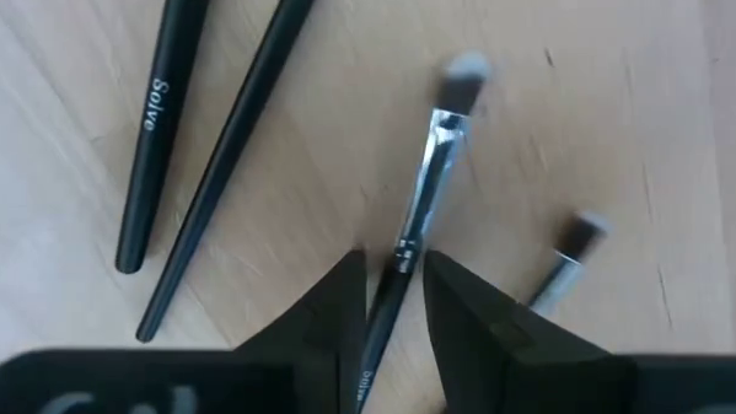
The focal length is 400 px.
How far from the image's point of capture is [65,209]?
3.40 inches

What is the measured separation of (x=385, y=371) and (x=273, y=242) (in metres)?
0.052

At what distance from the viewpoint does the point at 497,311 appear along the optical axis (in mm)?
71

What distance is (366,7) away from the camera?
76mm

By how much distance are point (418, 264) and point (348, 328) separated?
0.036 metres

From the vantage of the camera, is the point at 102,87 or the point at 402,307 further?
the point at 402,307

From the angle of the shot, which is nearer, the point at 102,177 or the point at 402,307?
the point at 102,177

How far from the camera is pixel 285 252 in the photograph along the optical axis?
0.093 meters

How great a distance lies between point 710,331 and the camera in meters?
0.110

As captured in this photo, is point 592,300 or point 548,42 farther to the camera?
point 592,300

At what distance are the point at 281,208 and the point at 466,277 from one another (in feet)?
0.142

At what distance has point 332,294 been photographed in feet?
0.250

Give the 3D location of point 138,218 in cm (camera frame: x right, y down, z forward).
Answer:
(-5.2, 0.3, 8.9)

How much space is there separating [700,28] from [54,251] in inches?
5.76

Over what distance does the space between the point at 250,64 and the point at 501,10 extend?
0.051 metres

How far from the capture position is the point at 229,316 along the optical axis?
0.098 meters

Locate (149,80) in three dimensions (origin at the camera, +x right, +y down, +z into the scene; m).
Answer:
(-0.045, -0.026, 0.080)

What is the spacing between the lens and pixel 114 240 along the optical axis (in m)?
0.091

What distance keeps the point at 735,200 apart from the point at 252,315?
0.387ft

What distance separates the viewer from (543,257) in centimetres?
9.8

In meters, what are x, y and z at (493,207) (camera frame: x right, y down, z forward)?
(0.029, 0.000, 0.091)
